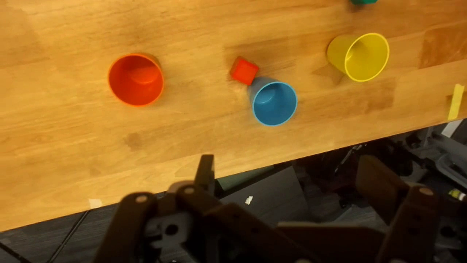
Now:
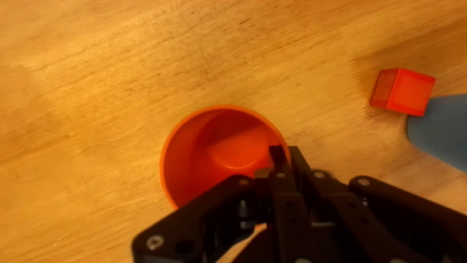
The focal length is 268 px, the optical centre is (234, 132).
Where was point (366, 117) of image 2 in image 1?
[226, 80]
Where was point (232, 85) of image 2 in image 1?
[153, 47]
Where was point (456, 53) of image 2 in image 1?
[279, 55]
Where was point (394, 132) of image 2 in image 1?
[241, 90]
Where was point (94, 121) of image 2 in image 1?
[66, 52]
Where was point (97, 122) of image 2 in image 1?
[68, 53]
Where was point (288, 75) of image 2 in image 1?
[186, 48]
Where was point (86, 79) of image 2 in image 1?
[63, 26]
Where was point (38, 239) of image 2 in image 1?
[25, 116]
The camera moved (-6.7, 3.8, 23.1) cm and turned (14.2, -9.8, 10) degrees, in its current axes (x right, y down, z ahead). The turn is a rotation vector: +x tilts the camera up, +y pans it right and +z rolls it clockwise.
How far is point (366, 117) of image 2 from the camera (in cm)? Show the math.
Same point in image 1: (226, 80)
Lens distortion: small
Corrected for the turn = (226, 80) rotated by (-14.2, 9.8, -10) degrees = (269, 145)
Disparity in x = 269 − 366 = -97 px
Pixels from centre = 269 − 234 = 35 px
Depth = (focal length × move right − pixels from centre × move ahead) ÷ disparity = (268 × (-6.7) − 35 × 23.1) ÷ (-97) = (-1795.6 − 808.5) ÷ (-97) = -2604.1 ÷ (-97) = 26.8 cm
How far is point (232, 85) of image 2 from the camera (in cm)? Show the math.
Same point in image 1: (153, 47)
Lens distortion: small
Corrected for the turn = (153, 47) rotated by (-14.2, 9.8, -10) degrees = (196, 128)
Disparity in y = 128 − 85 = 43 px
Pixels from centre = 128 − 132 = -4 px
Depth = (focal length × move down − pixels from centre × move ahead) ÷ disparity = (268 × 3.8 − (-4) × 23.1) ÷ 43 = (1018.4 − (-92.4)) ÷ 43 = 1110.8 ÷ 43 = 25.8 cm
